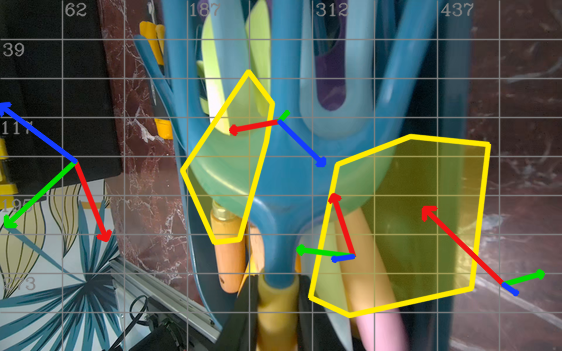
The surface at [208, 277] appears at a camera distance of 6.7 inches.
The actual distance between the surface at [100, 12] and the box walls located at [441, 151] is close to 19.5 inches.
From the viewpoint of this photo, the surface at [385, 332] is 4.1 inches away.
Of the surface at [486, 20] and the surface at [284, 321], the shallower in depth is the surface at [284, 321].
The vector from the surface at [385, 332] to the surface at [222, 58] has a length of 5.8 inches.
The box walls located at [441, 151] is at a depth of 2.6 inches.
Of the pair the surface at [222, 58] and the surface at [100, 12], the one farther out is the surface at [100, 12].
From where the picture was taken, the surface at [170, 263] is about 13.2 inches away.
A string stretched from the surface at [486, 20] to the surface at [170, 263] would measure 16.9 inches.
